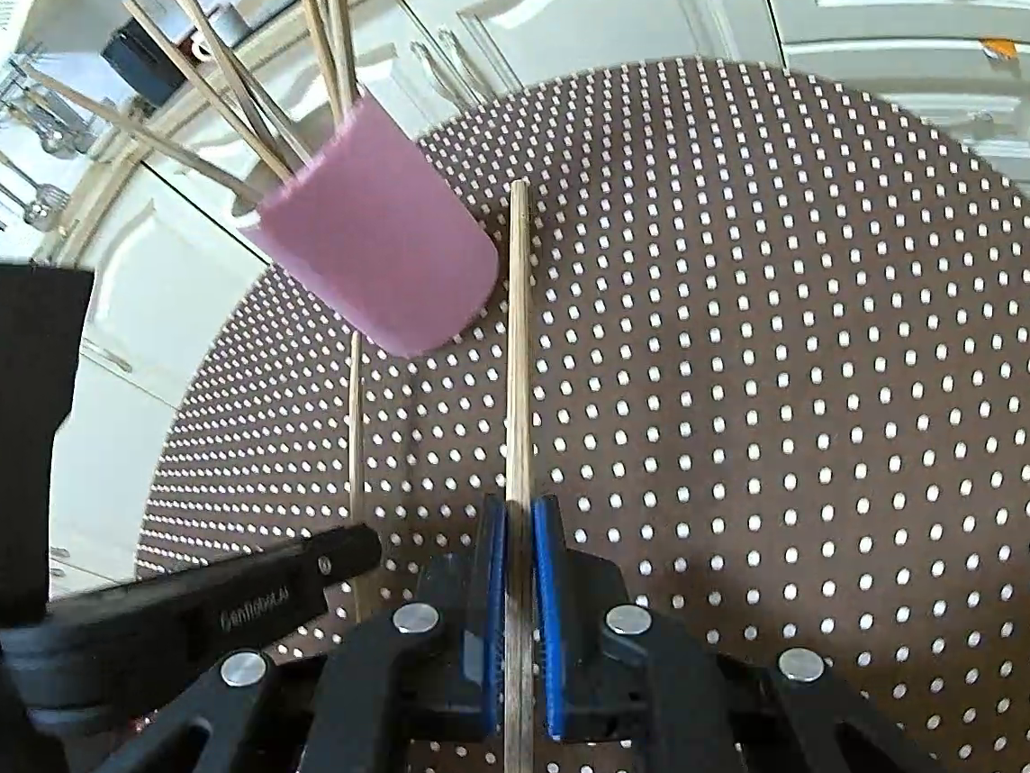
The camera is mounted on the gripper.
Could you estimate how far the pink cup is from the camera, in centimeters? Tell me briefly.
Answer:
20.4 centimeters from the camera.
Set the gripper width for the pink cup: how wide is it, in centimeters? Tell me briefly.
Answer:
Approximately 7.4 centimeters.
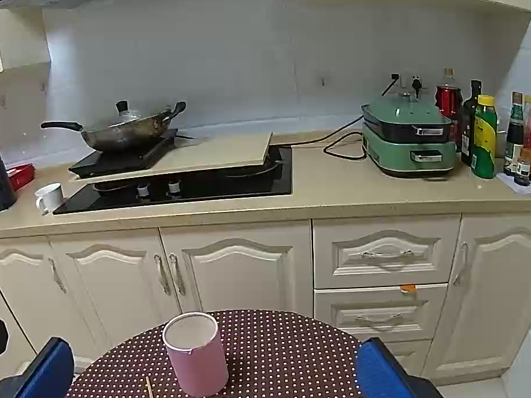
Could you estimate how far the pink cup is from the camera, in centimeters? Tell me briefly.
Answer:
52.4 centimeters from the camera.
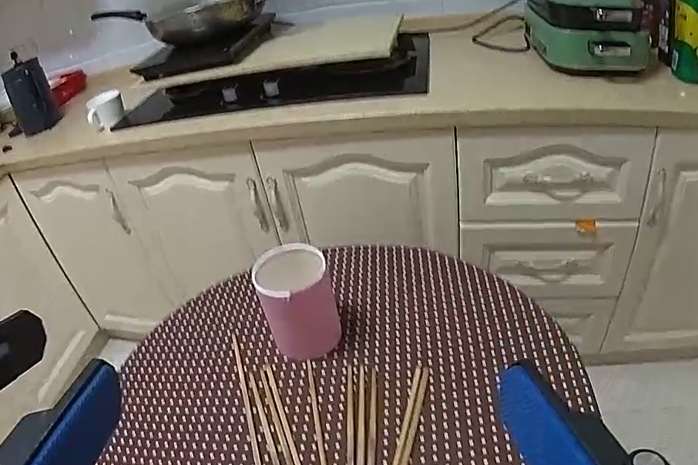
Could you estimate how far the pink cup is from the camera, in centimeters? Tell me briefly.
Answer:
48.2 centimeters from the camera.
